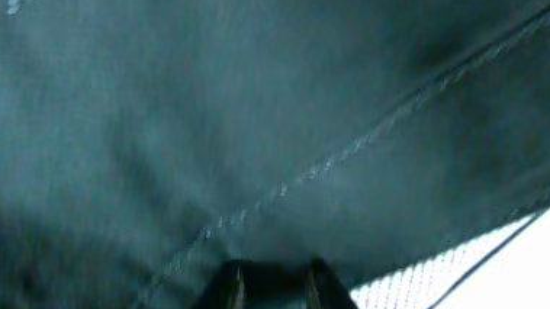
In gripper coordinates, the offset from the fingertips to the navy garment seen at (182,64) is 2 cm to the left, 4 cm up and 2 cm forward.
